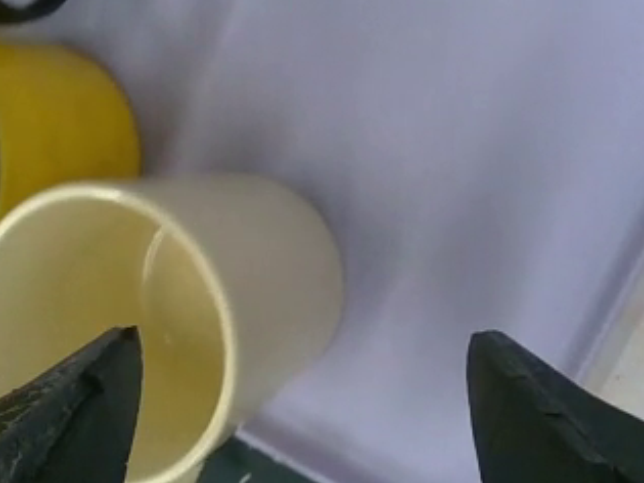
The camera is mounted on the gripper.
The depth at the spot at <201, 318> is 26.5 cm.
The lavender rectangular tray seen at <489, 41> is at a depth of 25.6 cm.
Measured from the camera, the spot at <37, 168> is 23.3 cm away.
The camera sees the spot at <524, 11> at a depth of 25.2 cm.
For the spot at <152, 177> versus the spot at <559, 287>, the deeper object is the spot at <152, 177>.
Judging by eye, the spot at <456, 31> is 25.9 cm from the camera.
The distance from the lavender rectangular tray seen at <489, 41> to the spot at <524, 11> is 1.4 cm.
